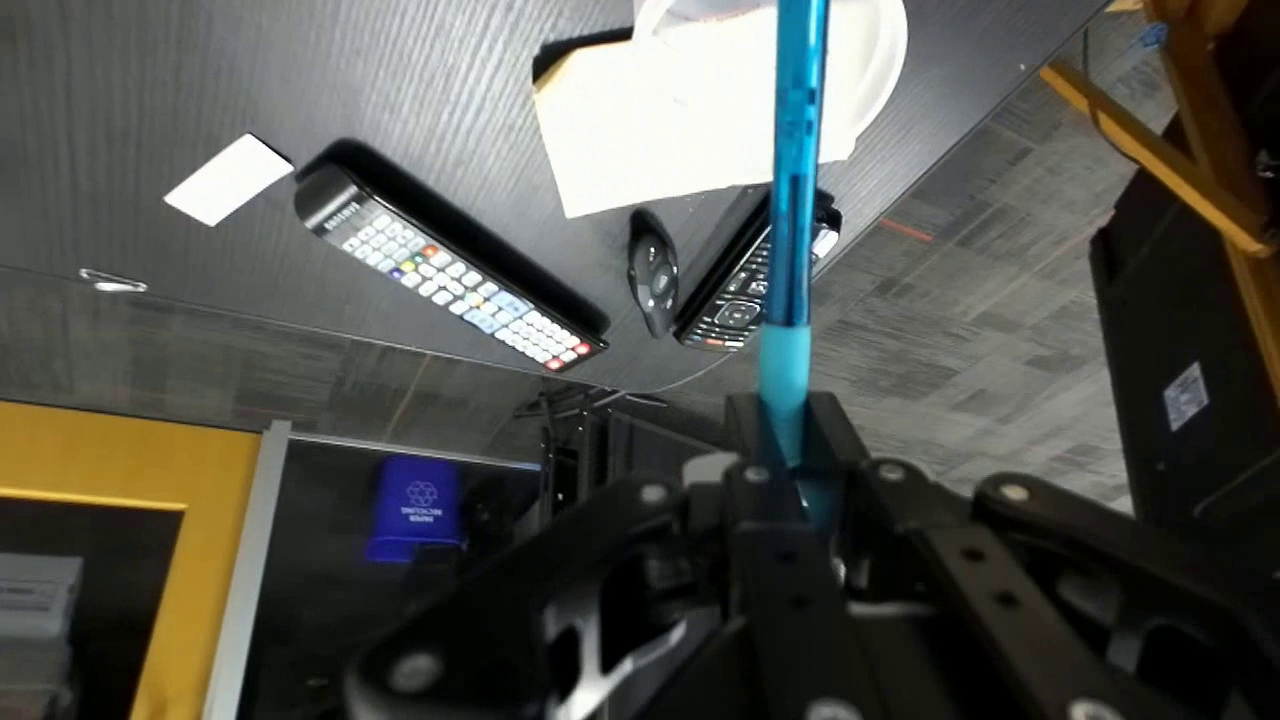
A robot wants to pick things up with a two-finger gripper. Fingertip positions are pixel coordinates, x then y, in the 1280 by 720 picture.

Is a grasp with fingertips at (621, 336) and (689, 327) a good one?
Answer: No

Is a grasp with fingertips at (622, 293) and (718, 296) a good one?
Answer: No

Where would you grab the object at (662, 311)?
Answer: [[616, 284], [691, 276]]

